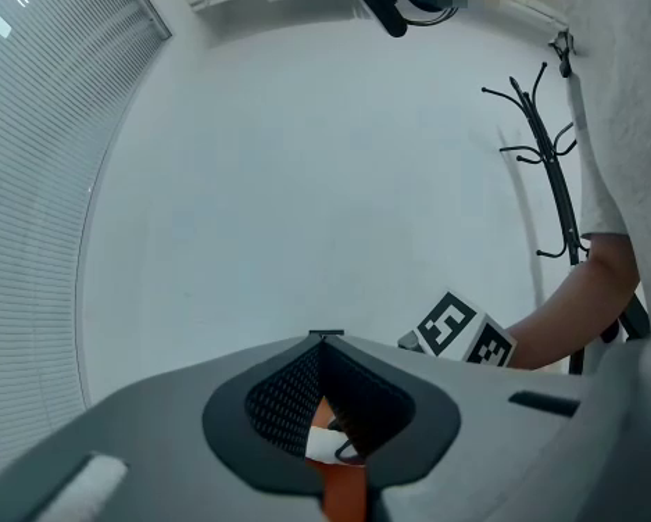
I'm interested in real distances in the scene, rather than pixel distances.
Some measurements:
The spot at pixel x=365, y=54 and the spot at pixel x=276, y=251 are 112.6 cm apart.
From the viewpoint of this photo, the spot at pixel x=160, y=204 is 82.6 cm away.
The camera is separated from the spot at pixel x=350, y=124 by 75.3 cm.
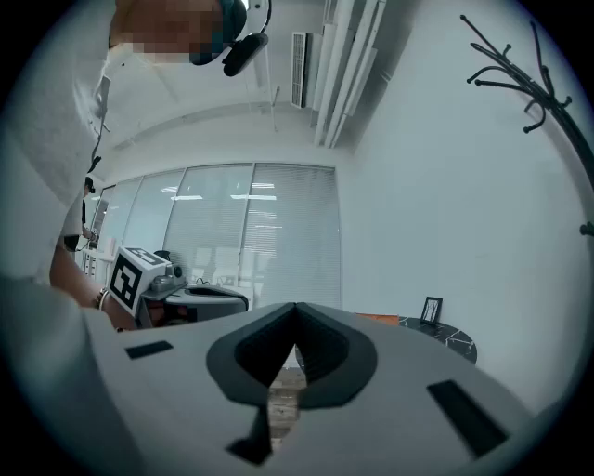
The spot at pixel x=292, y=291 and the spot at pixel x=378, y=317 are 90.5 cm apart.
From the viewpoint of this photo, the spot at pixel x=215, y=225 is 146.9 cm away.
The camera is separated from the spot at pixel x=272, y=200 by 157.4 cm.
